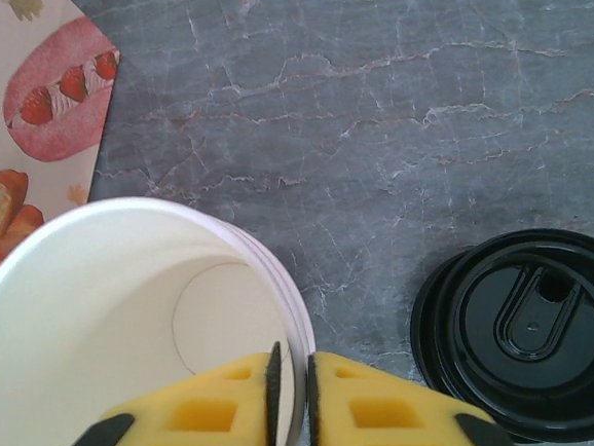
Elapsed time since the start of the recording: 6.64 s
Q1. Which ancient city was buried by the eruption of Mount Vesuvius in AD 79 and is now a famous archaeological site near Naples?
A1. Pompeii

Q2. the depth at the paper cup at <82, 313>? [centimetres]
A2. 13.0 centimeters

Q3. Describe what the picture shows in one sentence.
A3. Yellow gripper fingers are at the rim of stacked white cups on a grey, marble-patterned surface, with black lids on the right and a sheet with printed food pictures at the upper left.

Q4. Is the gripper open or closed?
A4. The gripper is nearly fully closed, with its fingertips close together at the cup's rim.

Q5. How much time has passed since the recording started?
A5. 6.64 seconds have passed since the recording started.

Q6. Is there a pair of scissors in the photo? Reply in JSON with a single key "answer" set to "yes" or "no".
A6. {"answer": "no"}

